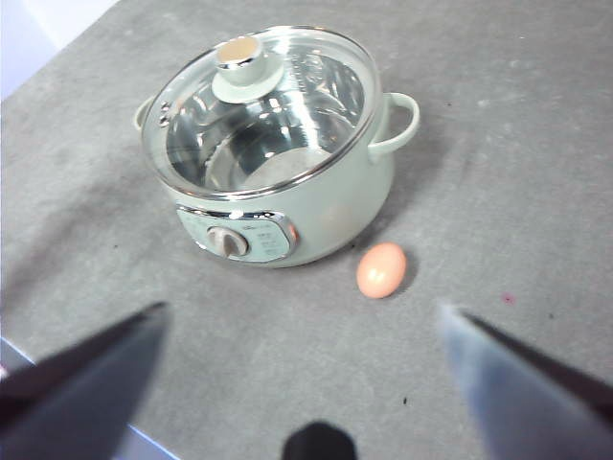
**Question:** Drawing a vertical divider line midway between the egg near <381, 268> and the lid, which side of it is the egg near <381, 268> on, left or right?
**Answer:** right

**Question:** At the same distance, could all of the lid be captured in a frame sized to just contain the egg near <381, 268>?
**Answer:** no

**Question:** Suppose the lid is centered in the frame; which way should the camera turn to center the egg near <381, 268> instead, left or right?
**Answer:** right

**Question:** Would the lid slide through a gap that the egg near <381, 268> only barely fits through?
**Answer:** no

